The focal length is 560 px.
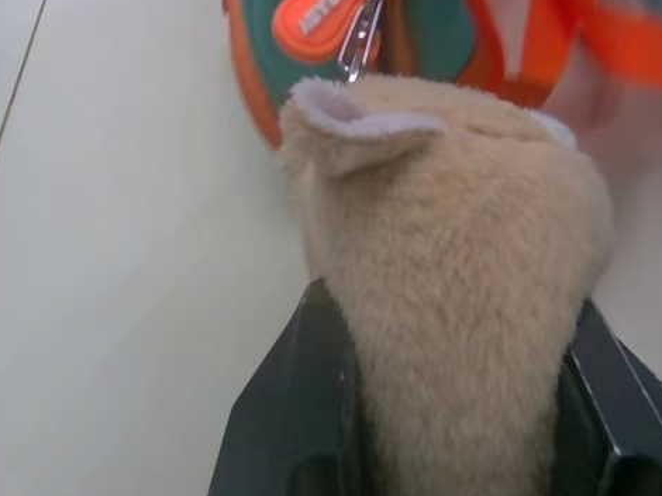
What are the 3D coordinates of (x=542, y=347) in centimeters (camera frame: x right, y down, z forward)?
(2.4, 1.1, 6.1)

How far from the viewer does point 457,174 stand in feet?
0.229

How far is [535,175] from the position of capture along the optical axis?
7.1 centimetres

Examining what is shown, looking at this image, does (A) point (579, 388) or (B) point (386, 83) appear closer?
(A) point (579, 388)

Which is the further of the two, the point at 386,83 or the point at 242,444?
the point at 386,83

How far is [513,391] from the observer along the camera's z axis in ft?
0.198

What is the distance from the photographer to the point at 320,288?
0.254 ft

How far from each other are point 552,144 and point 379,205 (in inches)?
1.14

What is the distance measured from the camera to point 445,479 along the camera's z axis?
63 mm

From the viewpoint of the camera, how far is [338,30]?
153mm

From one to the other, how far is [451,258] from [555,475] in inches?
1.08

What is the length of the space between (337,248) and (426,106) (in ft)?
0.085

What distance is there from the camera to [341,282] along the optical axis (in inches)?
2.90

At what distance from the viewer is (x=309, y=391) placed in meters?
0.060

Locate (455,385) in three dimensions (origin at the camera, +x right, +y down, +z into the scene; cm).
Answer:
(1.4, 1.6, 6.2)

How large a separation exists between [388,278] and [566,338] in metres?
0.022

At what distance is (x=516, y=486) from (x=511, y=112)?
2.16 inches

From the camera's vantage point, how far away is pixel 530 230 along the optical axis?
0.067m

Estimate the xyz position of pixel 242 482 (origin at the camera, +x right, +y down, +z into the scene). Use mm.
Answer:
(-9, 24, 58)

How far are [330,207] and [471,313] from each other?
0.026 metres

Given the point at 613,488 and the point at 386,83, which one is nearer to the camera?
the point at 613,488
